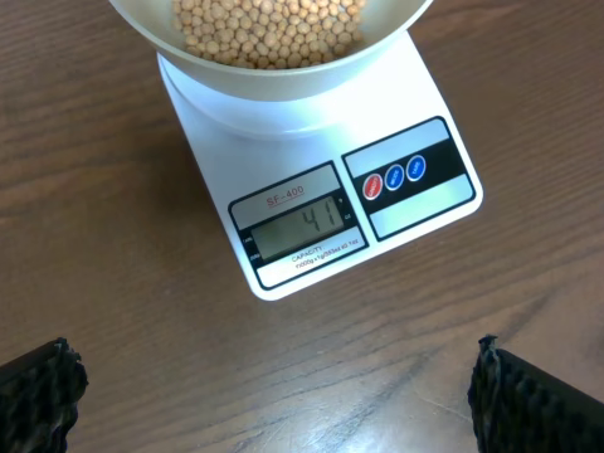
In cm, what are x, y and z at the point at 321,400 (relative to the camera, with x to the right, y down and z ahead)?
(1.1, 10.4, 24.5)

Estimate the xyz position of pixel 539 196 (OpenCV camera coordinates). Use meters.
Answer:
(0.154, -0.019, 0.272)

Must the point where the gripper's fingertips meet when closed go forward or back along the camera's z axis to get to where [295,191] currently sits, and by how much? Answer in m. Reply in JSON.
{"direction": "forward", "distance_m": 0.146}

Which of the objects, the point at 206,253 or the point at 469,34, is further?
the point at 469,34

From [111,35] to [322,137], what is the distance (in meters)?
0.163

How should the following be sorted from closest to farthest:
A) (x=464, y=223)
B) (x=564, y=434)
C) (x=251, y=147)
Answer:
(x=564, y=434), (x=251, y=147), (x=464, y=223)

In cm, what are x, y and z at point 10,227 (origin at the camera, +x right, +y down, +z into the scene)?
(-18.3, 0.0, 24.5)

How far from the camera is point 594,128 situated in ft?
0.924

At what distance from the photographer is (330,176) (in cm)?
24.4

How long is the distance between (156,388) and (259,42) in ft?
0.682

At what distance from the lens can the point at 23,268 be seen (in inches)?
9.53

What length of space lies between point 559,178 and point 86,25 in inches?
13.08

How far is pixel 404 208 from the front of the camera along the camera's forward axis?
24.8cm

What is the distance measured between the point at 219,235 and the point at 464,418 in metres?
0.185

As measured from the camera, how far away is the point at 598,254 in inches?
10.56

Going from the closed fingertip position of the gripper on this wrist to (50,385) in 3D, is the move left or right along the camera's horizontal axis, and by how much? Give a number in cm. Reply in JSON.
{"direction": "left", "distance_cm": 4.6}

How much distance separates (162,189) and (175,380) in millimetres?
118

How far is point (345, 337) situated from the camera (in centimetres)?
25.1

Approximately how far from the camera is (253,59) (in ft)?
0.726

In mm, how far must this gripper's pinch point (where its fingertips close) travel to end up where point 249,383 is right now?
162

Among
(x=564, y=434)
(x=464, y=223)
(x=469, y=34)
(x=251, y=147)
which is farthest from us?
(x=469, y=34)

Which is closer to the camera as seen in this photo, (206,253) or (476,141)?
(206,253)

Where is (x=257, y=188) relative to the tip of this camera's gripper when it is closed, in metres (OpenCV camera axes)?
(-0.020, -0.056, 0.144)

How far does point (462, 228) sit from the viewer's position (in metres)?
0.266

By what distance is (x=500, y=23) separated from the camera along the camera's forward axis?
0.955 ft

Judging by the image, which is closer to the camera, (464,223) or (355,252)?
(355,252)

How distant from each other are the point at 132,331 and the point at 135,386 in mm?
32
